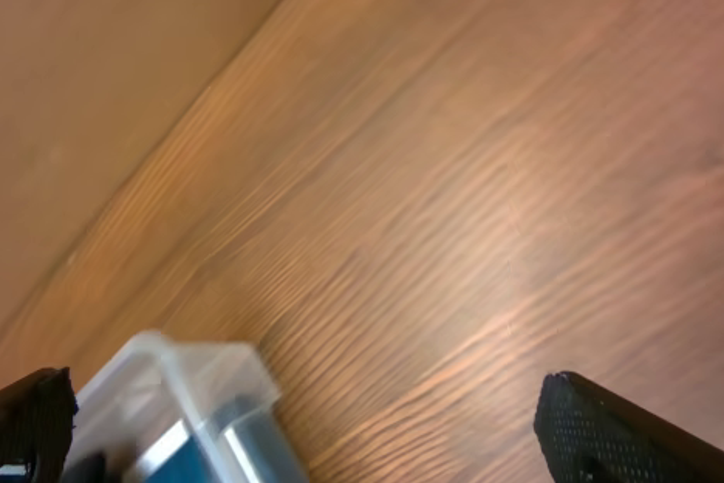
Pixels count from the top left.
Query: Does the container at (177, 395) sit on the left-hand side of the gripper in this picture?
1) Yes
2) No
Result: 1
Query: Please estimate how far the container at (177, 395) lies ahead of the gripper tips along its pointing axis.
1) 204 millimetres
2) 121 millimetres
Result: 1
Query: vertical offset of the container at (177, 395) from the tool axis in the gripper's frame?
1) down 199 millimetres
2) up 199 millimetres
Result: 1
